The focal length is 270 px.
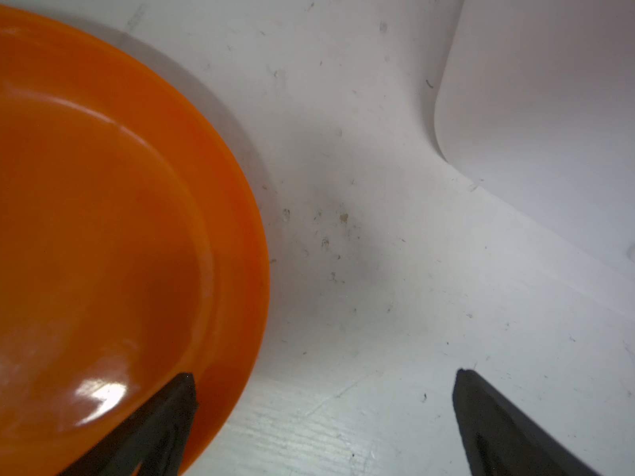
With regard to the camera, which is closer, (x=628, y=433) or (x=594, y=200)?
(x=594, y=200)

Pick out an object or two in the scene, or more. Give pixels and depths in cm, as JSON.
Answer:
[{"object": "orange plate", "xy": [75, 226], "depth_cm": 9.1}]

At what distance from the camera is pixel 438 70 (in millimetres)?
140

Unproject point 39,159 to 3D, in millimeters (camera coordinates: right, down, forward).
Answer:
(-89, -24, 89)

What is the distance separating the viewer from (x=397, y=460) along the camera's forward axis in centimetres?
13.3

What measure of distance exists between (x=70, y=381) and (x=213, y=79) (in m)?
0.114

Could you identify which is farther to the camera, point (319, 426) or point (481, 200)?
point (481, 200)

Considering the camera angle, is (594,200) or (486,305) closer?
(594,200)

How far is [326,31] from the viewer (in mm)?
122

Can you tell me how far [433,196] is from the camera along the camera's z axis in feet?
0.455

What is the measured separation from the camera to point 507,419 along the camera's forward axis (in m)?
0.069

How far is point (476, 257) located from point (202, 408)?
0.486 feet

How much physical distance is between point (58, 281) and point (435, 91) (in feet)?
0.584

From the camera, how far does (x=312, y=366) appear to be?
121 millimetres

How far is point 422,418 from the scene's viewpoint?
5.40 inches

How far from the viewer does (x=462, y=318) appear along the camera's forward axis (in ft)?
0.472

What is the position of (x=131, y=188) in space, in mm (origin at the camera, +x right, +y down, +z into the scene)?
(-63, -16, 94)

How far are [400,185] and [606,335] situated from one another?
0.619ft
